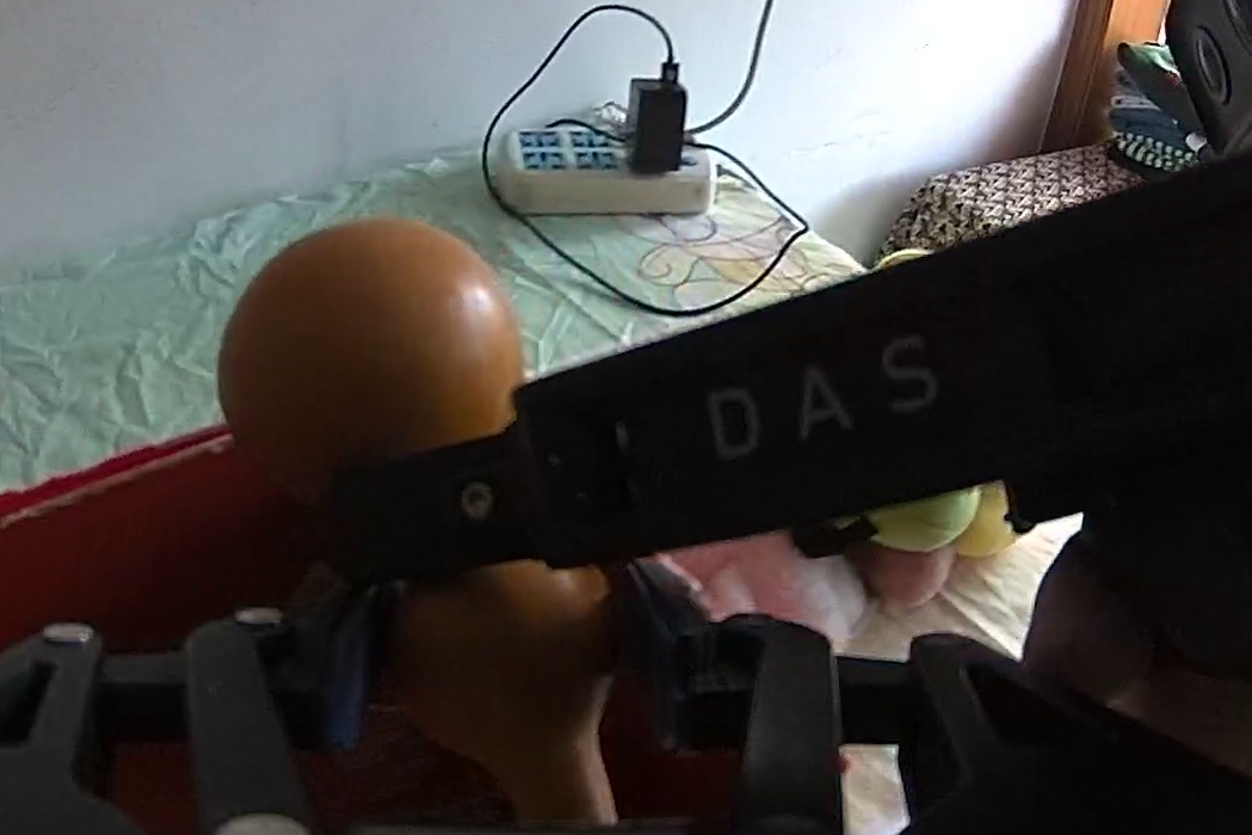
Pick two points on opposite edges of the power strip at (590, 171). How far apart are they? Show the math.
Real size ≈ 16.8 cm
Edge pixels: (495, 171), (715, 171)
Apparent size = 715 - 495 = 220 px
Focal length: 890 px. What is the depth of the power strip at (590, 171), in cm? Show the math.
Depth = focal length · real size / apparent size = 890 · 16.8 / 220 = 68.0 cm
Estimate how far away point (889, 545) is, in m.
0.341
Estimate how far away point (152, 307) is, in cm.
55.7
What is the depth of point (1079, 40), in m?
1.189
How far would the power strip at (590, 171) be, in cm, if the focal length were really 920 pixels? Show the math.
Depth = focal length · real size / apparent size = 920 · 16.8 / 220 = 70.3 cm
